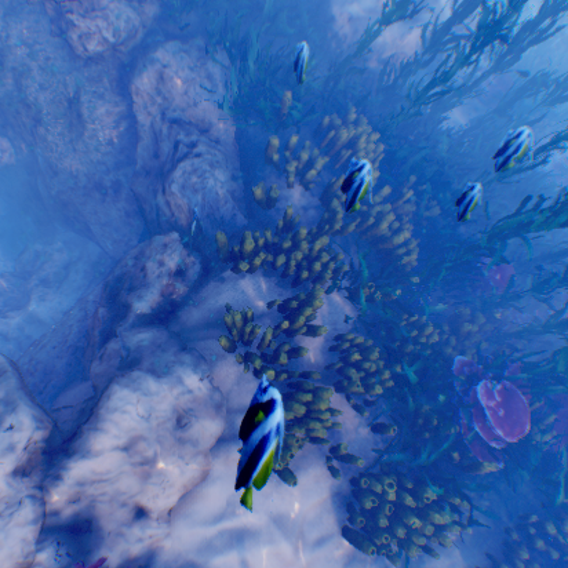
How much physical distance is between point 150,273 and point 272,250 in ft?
6.98

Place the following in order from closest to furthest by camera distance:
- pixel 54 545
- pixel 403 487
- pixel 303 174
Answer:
pixel 54 545, pixel 403 487, pixel 303 174

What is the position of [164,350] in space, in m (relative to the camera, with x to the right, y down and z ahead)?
(-1.85, 1.02, 6.52)

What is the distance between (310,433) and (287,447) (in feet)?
1.42

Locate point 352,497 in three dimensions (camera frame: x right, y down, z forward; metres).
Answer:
(1.03, 3.39, 7.10)

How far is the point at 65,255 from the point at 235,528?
30.3ft

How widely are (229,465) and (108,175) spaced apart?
7168mm

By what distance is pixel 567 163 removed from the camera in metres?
16.5

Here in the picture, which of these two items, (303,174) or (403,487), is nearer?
(403,487)

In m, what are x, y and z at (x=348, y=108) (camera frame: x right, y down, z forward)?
(1.26, -3.67, 9.62)

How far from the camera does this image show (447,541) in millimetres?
7063

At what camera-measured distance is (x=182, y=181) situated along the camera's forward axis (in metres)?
7.90

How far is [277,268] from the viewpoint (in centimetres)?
754

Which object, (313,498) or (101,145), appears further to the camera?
(101,145)

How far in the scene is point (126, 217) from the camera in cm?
1032

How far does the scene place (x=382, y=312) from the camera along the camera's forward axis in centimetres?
781

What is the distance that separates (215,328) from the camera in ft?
22.6

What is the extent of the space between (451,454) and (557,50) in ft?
54.0

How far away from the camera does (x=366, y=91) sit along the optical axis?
10.9 m

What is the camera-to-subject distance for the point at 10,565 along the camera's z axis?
4.52 meters

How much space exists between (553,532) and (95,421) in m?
7.53

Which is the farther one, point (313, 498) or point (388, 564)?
point (388, 564)

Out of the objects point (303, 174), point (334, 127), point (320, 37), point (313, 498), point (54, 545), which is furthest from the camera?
point (320, 37)
